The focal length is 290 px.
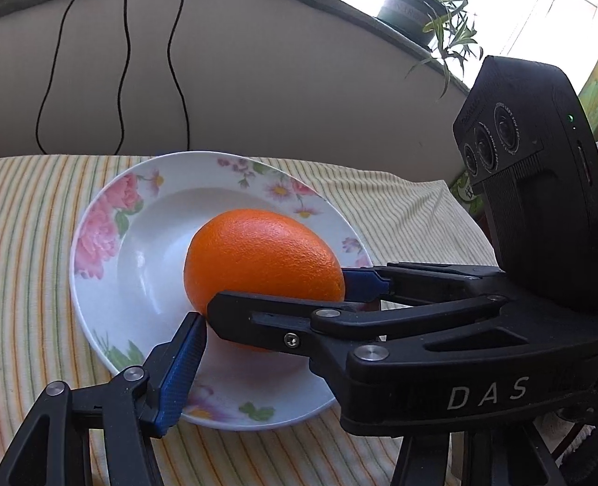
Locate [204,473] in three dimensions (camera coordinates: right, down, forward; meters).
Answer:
(-0.041, 0.107, 0.095)

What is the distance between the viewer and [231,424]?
9.2 centimetres

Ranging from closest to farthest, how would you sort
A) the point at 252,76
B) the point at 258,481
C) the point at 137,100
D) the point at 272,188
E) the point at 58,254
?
the point at 258,481 < the point at 58,254 < the point at 272,188 < the point at 137,100 < the point at 252,76

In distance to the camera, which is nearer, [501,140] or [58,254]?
[501,140]

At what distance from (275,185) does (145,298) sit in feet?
0.402

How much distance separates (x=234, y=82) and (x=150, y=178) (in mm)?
256

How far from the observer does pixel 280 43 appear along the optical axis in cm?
31.7

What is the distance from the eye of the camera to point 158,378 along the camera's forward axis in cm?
6.9

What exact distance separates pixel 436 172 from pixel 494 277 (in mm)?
711

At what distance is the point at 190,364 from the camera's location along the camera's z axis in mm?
87

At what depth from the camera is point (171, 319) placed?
134mm

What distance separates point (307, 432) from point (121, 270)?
0.428ft

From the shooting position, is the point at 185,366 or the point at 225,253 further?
the point at 225,253

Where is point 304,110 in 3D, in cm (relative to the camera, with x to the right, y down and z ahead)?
(1.1, -21.2, 42.3)

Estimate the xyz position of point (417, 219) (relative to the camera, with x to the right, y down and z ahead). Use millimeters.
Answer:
(145, -29, 330)

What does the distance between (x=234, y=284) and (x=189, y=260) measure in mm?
26

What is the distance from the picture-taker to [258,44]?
0.307 meters

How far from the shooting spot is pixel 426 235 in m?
0.315

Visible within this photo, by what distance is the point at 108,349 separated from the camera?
0.293ft

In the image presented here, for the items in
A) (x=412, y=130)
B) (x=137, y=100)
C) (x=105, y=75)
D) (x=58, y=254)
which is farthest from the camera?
(x=412, y=130)

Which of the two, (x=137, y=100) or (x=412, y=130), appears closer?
(x=137, y=100)

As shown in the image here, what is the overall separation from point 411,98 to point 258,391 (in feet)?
1.816

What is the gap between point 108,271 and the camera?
0.386 ft
